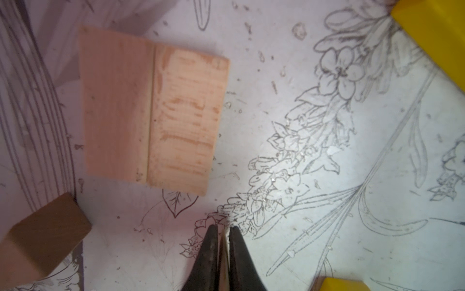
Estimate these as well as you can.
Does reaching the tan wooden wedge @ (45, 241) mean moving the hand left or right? Left
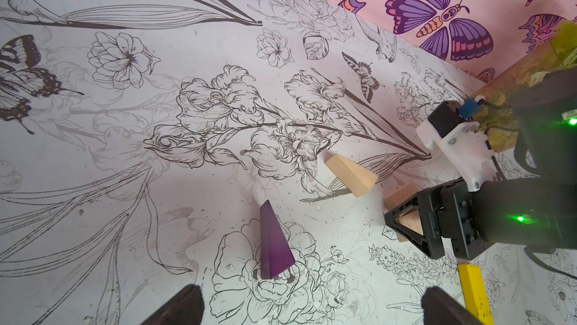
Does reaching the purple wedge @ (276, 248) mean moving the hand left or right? Left
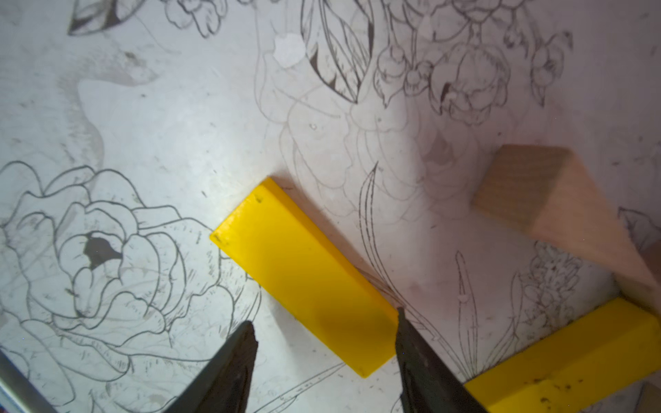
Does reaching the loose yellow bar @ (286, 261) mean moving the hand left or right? Left
